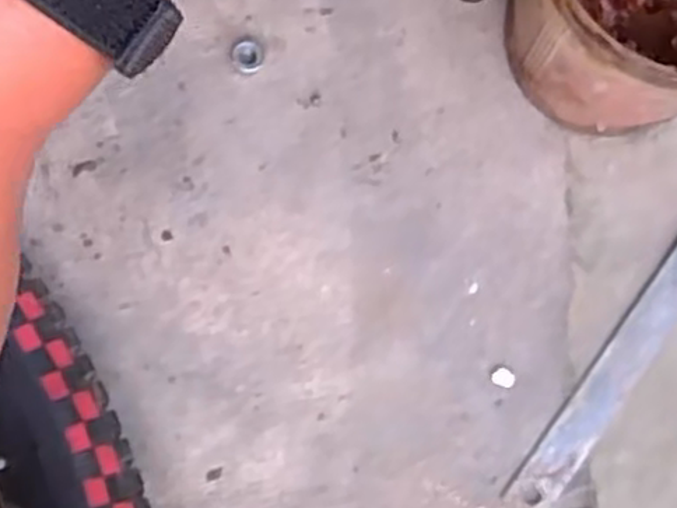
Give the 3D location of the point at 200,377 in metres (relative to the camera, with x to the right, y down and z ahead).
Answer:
(-0.067, 0.060, 0.478)

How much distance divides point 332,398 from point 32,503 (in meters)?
0.15

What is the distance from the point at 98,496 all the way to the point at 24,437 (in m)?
0.04

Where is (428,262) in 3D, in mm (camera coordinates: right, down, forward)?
(47, 4, 494)

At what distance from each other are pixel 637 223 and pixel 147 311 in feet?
0.84

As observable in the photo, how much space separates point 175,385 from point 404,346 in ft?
0.38

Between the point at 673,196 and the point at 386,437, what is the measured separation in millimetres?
198

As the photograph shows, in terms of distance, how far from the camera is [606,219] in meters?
0.50

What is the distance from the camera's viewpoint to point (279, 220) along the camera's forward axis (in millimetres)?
496

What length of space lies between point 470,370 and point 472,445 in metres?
0.04

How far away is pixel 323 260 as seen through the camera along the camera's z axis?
0.49m

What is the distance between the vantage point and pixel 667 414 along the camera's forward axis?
48.5 centimetres

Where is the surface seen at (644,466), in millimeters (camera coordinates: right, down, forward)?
(150, 103, 480)

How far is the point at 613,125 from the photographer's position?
0.47m

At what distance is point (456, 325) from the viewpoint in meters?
0.49

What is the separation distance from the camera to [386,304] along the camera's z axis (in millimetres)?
491

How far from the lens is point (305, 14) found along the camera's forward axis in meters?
0.52

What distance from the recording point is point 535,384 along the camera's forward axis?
1.583ft
